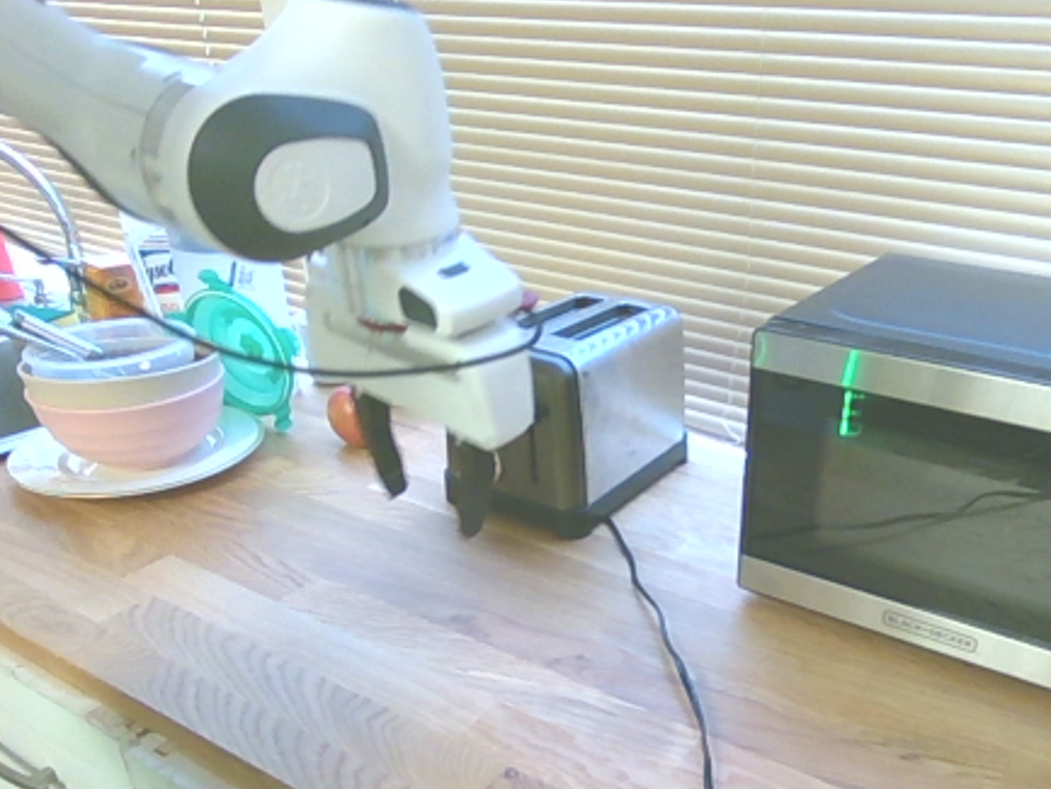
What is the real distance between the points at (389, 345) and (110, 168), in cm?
18.5
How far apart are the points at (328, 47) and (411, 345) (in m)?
0.183
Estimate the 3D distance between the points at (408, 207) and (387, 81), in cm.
6.9
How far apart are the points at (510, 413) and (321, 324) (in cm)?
17.8
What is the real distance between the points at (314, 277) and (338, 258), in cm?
8.7
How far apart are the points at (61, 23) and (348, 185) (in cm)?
16.2
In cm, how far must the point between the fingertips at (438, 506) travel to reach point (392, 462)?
4.9
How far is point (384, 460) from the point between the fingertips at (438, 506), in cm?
5.3
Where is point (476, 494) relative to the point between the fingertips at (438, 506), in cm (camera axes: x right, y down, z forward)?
3.9, -0.7, -5.0
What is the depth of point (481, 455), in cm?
66.1
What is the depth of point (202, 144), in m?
0.465
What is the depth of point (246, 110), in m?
0.466
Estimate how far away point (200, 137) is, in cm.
46.4
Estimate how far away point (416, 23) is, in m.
0.527
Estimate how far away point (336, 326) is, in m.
0.674
